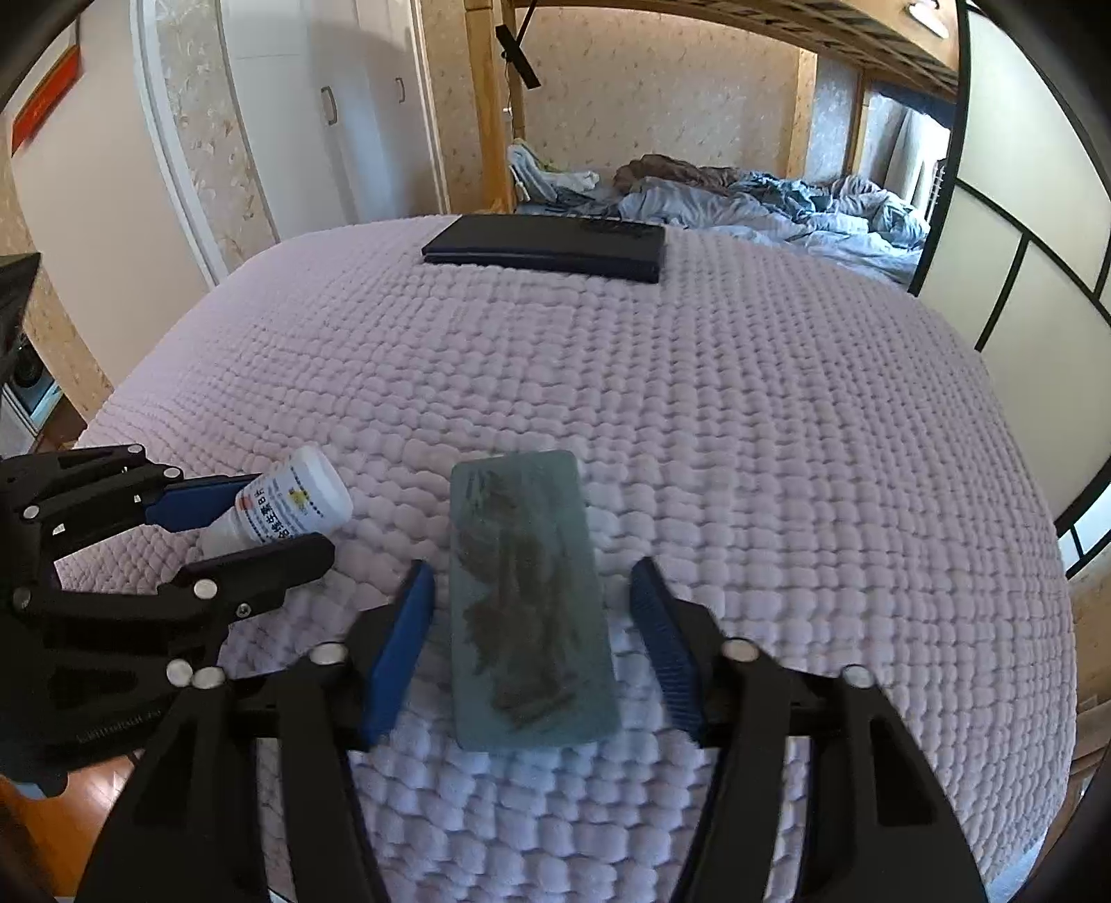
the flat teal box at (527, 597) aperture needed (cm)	4
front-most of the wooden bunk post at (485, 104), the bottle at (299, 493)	bottle
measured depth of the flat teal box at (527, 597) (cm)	12
